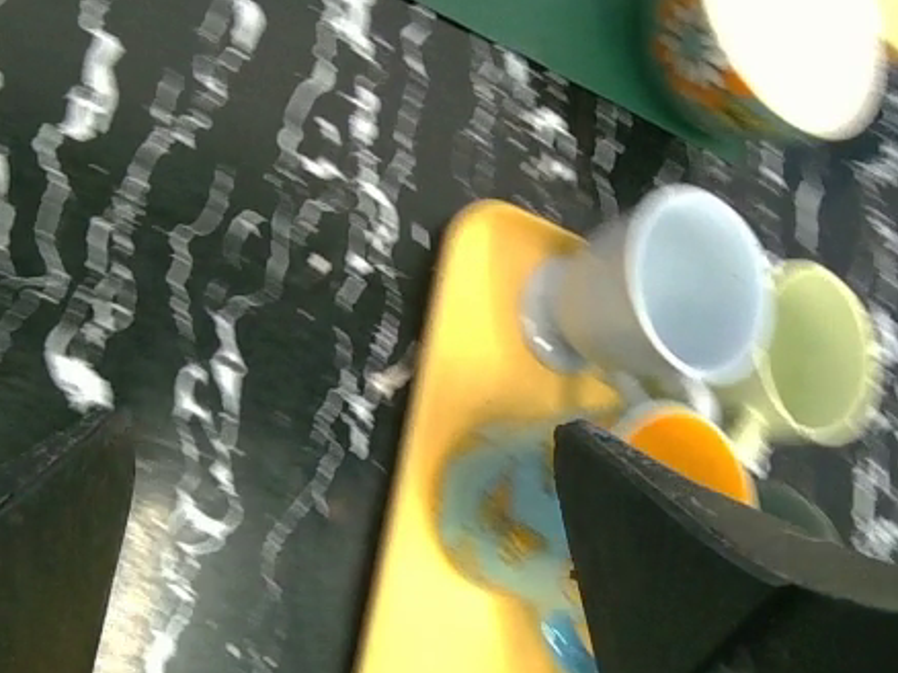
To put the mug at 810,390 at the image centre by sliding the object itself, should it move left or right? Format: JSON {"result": "left"}
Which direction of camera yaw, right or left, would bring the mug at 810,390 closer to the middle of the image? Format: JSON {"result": "right"}
